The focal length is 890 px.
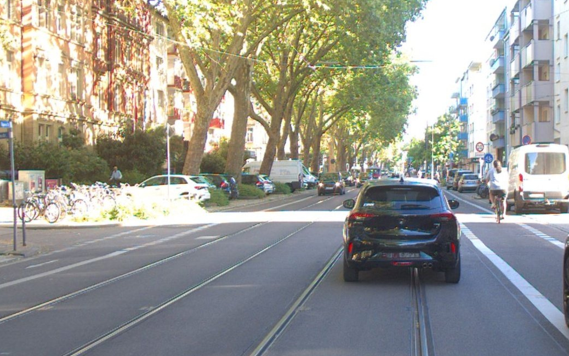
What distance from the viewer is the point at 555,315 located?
9705 mm

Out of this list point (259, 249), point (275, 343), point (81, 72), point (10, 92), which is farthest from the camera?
point (81, 72)

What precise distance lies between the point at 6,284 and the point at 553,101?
176 ft

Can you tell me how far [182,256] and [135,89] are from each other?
1866 inches

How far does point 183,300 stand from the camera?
11114mm

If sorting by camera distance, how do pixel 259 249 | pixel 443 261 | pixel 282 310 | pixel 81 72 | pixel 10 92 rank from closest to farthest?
pixel 282 310, pixel 443 261, pixel 259 249, pixel 10 92, pixel 81 72

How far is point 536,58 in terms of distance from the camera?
203ft

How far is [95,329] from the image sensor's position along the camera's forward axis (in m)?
9.18

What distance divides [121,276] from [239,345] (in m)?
6.03

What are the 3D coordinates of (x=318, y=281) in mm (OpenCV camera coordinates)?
(477, 1399, 12547)

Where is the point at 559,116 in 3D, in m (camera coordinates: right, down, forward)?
(19.30, -4.10, 60.62)

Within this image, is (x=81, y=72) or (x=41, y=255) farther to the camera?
(x=81, y=72)

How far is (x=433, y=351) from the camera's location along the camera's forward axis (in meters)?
7.66

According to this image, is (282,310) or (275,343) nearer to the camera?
(275,343)

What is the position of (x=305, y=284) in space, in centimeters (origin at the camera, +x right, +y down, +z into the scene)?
(30, 142, 1236)

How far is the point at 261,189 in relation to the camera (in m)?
55.0

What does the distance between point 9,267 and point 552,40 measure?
5166 cm

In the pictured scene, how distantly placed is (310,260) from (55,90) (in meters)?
41.5

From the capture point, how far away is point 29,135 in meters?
51.3

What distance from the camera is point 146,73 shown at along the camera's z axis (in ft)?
248

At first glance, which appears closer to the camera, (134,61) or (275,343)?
(275,343)

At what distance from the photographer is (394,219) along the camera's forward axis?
11.9m

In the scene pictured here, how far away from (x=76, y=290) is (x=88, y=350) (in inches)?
181
